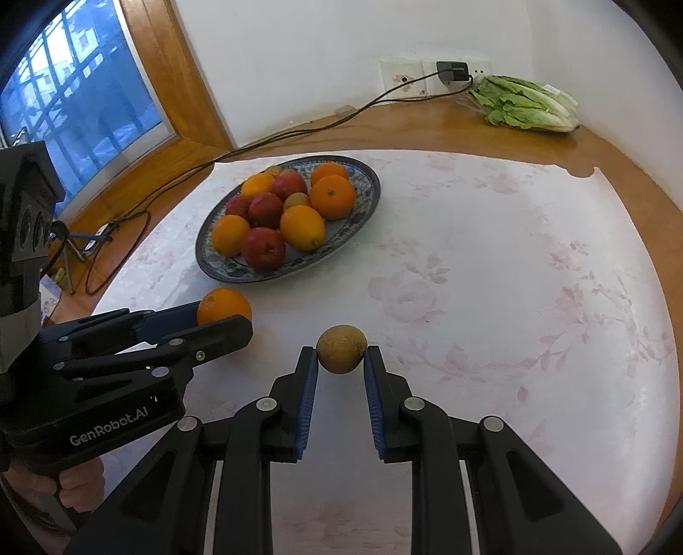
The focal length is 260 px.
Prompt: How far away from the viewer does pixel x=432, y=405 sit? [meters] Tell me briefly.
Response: Pixel x=432, y=405 lies at roughly 0.075 m from the camera.

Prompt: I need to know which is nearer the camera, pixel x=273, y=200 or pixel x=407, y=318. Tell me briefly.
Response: Of the two, pixel x=273, y=200 and pixel x=407, y=318, the one nearest the camera is pixel x=407, y=318.

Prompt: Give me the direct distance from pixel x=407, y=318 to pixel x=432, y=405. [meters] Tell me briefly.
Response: The actual distance between pixel x=407, y=318 and pixel x=432, y=405 is close to 0.079 m.

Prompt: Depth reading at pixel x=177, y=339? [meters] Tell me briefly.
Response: The estimated depth of pixel x=177, y=339 from the camera is 0.102 m.

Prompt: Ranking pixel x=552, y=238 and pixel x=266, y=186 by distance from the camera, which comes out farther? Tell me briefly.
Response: Of pixel x=552, y=238 and pixel x=266, y=186, the one with the larger depth is pixel x=266, y=186.

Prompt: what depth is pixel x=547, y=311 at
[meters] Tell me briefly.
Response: Pixel x=547, y=311 lies at roughly 0.125 m from the camera.

